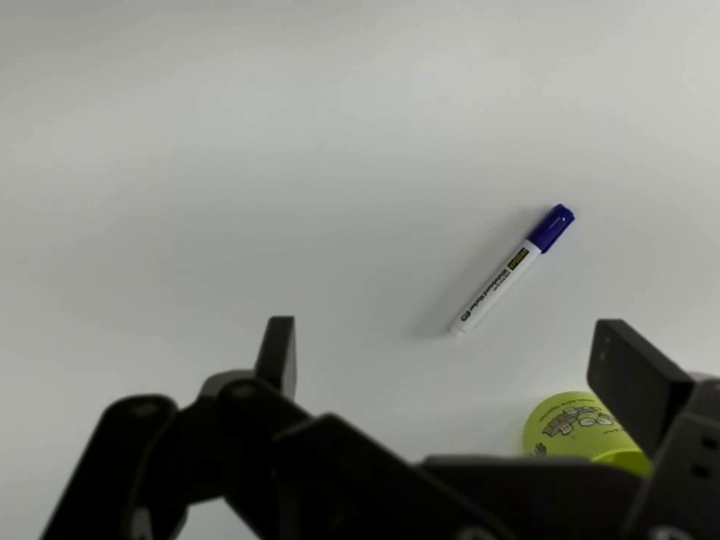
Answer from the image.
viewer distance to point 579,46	0.418 m
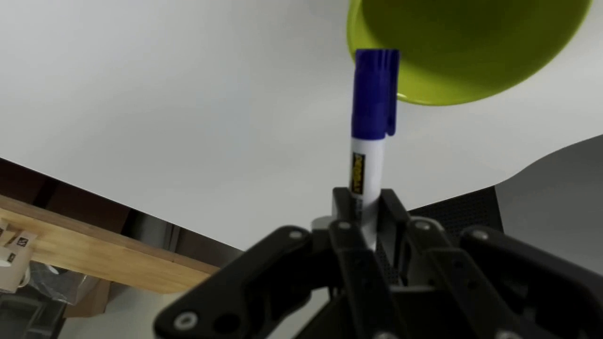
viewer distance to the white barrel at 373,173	0.153 m
